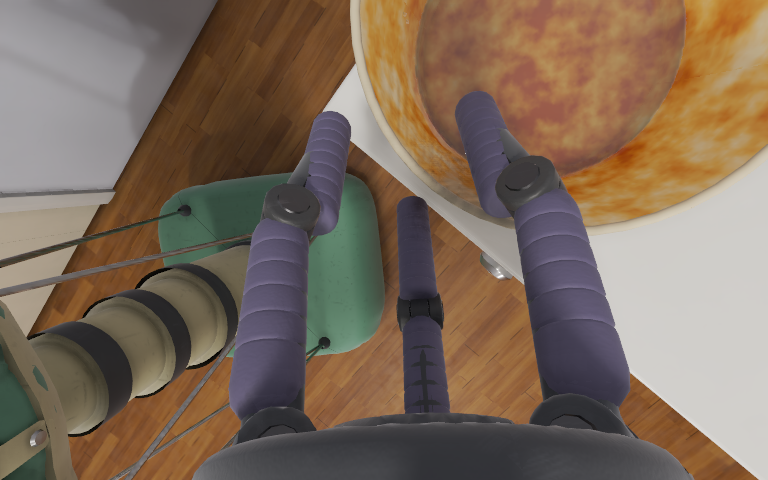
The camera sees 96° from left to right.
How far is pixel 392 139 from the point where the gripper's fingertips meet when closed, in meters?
0.013

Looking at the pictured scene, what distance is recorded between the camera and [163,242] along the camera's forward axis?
82.3cm

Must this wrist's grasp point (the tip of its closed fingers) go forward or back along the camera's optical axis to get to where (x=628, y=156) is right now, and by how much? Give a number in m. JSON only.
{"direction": "forward", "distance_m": 0.029}

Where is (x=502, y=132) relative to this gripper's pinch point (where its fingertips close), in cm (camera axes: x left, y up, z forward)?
(-2.5, 0.5, -2.8)

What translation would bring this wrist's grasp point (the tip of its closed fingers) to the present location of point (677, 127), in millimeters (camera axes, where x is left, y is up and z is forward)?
(-113, 22, 18)

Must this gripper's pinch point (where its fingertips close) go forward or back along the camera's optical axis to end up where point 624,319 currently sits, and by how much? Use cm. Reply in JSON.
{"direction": "forward", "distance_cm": 6.5}

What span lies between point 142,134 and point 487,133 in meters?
1.182

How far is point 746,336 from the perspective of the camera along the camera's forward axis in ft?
0.605

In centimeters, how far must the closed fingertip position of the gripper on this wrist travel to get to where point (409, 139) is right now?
1.9

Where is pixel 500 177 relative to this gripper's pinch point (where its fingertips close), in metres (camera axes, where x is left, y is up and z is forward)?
(-0.020, -0.010, -0.042)

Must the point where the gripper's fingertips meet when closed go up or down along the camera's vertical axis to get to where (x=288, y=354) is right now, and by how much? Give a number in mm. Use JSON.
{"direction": "down", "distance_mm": 47}

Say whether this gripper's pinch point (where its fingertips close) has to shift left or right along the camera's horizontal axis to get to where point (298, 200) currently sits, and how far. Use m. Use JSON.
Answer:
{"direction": "left", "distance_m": 0.030}

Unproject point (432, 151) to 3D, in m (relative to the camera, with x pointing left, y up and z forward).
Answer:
(-0.021, 0.038, 0.151)

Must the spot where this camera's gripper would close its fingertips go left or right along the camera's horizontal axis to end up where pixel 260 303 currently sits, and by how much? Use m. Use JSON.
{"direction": "left", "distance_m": 0.033}

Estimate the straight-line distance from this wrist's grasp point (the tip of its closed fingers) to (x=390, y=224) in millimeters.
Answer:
808

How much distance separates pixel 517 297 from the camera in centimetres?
91.9

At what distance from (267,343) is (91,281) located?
1.398 metres

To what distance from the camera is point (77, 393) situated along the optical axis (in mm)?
358

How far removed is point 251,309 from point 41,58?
0.936 meters

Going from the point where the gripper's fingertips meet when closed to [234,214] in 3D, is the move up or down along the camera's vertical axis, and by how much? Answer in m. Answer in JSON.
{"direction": "up", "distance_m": 0.032}
